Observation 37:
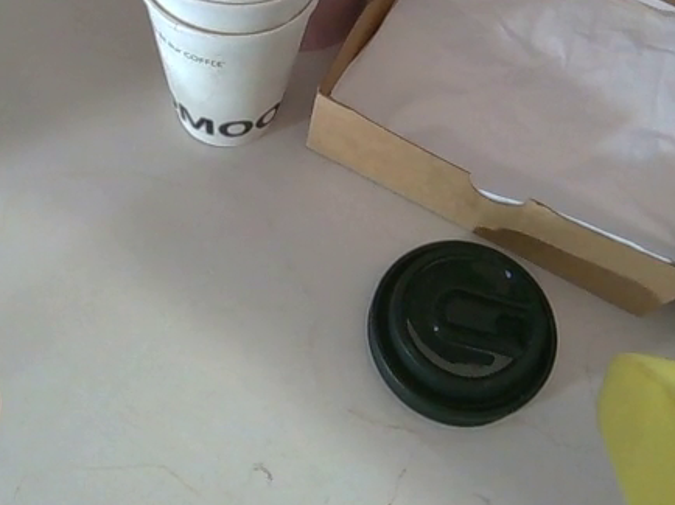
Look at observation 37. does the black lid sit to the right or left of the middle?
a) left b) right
b
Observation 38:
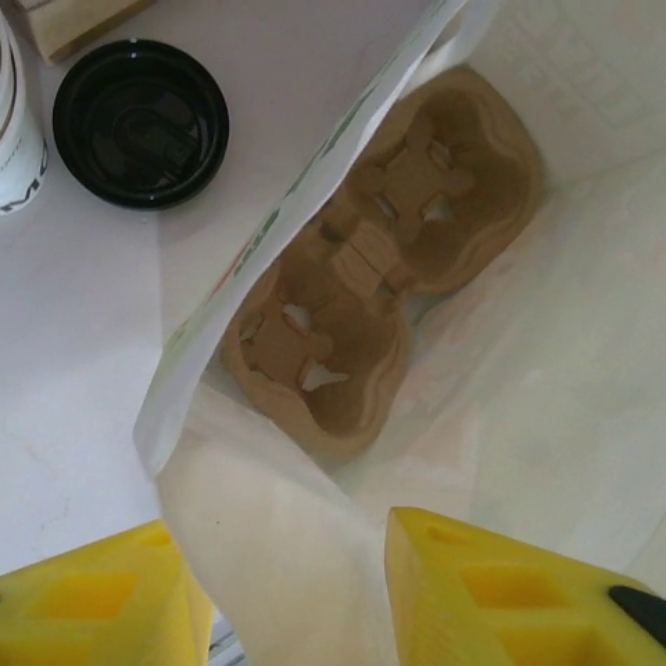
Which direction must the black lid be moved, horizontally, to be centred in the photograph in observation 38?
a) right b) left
a
